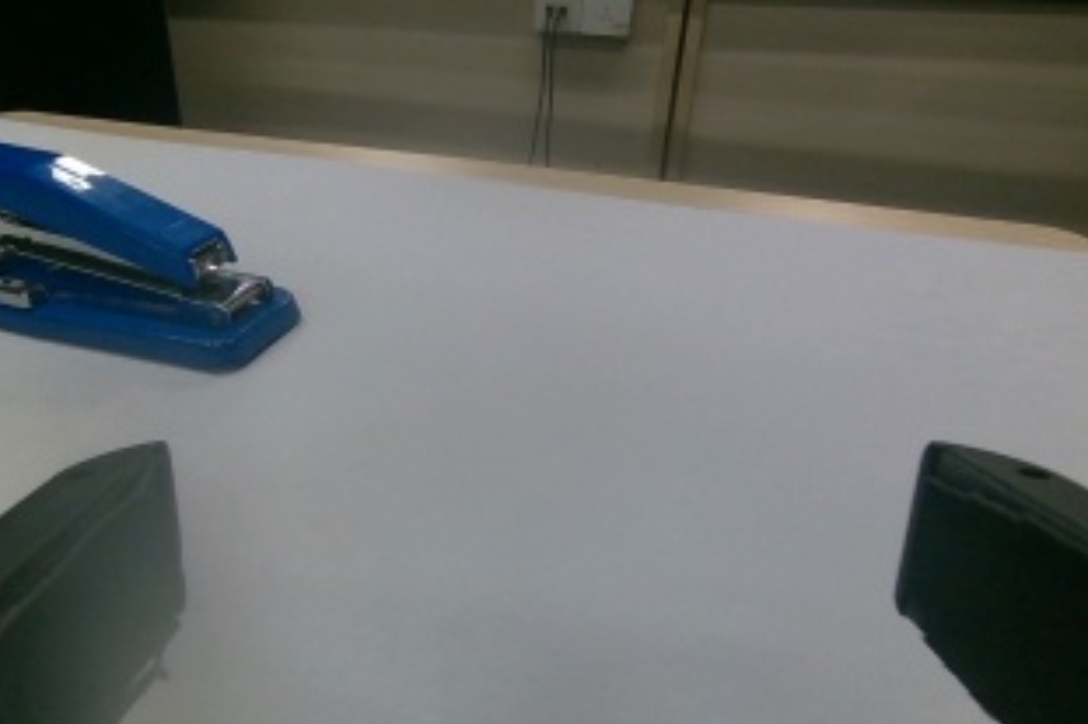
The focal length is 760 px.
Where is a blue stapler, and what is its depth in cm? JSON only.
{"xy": [99, 274], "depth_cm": 27.1}
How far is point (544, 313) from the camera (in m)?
0.29
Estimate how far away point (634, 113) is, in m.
1.41
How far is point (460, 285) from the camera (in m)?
0.31
